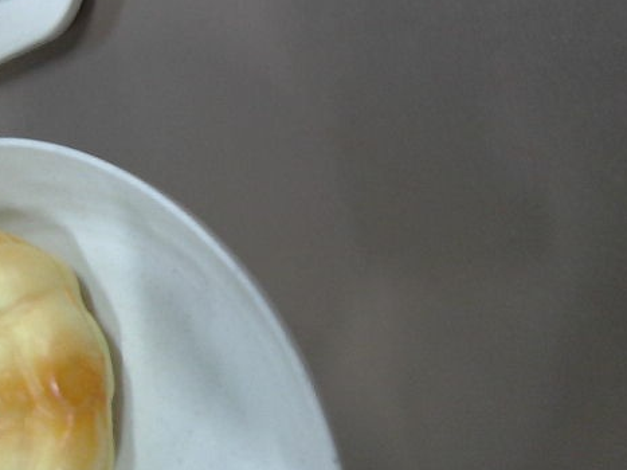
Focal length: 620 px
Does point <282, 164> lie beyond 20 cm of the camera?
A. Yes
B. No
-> A.
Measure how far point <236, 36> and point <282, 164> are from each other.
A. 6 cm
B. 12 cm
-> A.
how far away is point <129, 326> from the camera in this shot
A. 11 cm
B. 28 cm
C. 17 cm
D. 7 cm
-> C.
